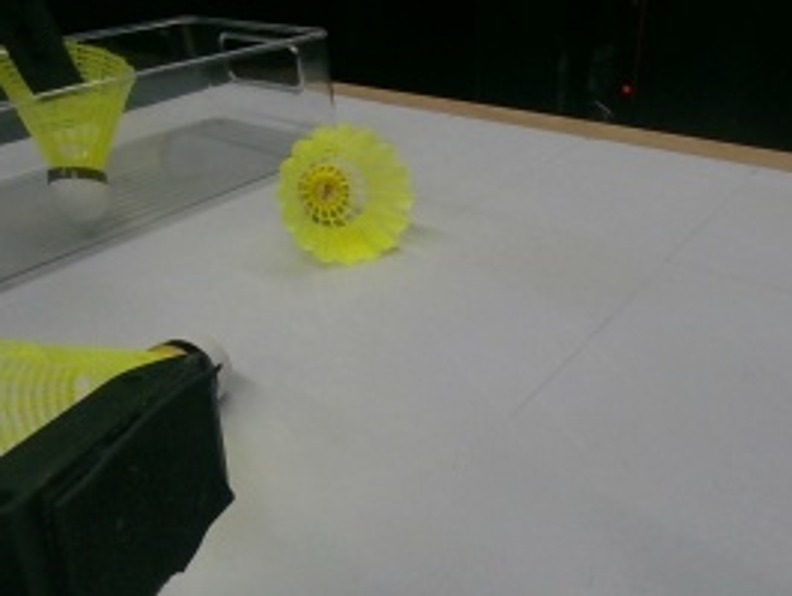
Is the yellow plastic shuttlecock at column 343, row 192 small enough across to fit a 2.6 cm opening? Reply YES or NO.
NO

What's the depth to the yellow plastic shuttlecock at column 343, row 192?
around 328 mm

